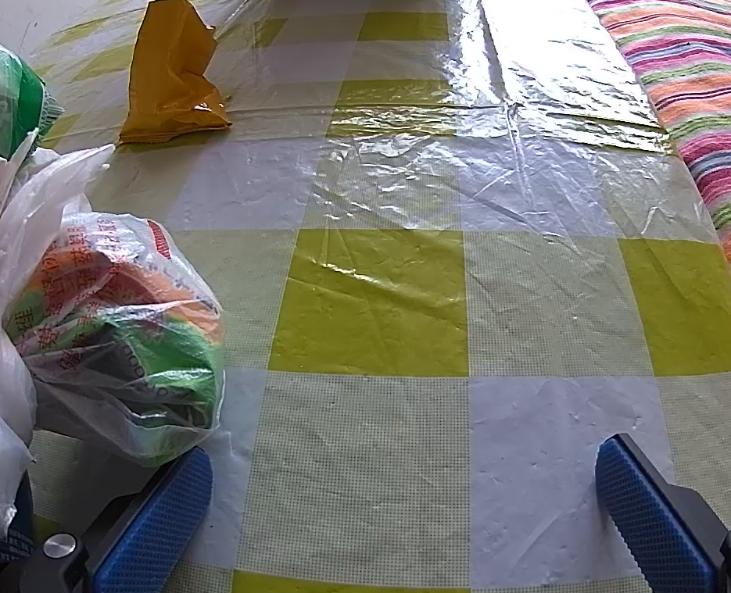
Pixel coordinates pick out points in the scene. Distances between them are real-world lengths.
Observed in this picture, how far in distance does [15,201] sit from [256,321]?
3.21 inches

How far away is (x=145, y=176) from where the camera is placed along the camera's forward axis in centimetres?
19.7

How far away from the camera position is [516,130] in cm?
19.5

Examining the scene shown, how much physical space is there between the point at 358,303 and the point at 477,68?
0.165m

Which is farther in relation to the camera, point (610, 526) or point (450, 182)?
point (450, 182)

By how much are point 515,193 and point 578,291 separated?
0.048 m

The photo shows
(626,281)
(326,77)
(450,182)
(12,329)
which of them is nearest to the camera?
(12,329)

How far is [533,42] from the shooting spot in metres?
0.257

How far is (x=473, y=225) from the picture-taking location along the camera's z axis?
0.529ft

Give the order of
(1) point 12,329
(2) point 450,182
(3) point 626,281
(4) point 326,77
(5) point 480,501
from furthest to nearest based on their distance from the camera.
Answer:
(4) point 326,77, (2) point 450,182, (3) point 626,281, (5) point 480,501, (1) point 12,329

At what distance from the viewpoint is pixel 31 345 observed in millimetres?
78

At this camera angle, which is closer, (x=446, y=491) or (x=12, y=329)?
(x=12, y=329)

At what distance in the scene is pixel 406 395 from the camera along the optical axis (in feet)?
0.410

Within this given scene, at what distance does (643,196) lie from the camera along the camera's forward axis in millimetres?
166

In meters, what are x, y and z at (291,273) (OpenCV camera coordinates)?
(-0.024, -0.007, 0.154)

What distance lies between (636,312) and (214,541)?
139 mm

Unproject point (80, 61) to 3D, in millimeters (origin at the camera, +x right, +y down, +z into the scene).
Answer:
(-244, -198, 318)

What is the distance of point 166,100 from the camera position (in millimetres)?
203

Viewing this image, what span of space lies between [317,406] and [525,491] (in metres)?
0.058

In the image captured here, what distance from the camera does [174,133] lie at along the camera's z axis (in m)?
0.212

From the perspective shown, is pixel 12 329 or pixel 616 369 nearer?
pixel 12 329

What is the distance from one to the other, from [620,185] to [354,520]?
15.8 cm

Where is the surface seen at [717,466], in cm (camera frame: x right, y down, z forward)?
(9.7, 4.7, 10.1)
